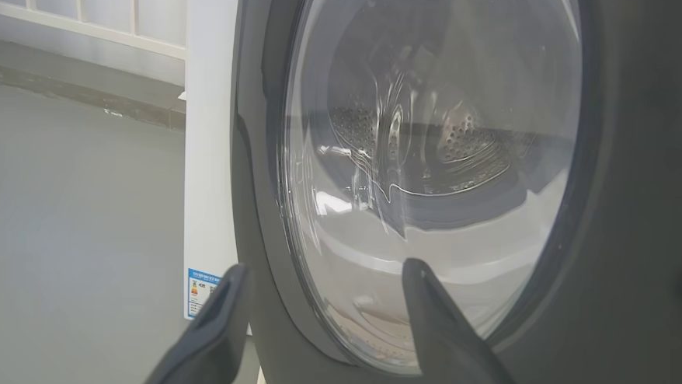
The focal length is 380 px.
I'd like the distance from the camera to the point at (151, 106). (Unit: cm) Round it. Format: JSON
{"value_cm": 120}
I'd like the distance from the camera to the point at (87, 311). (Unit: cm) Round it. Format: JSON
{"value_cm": 59}
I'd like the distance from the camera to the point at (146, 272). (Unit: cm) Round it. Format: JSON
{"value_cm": 69}
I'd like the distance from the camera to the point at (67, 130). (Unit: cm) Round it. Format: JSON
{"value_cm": 105}
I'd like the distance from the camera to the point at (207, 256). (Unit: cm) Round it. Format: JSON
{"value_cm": 54}
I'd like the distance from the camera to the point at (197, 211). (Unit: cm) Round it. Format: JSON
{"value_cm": 51}
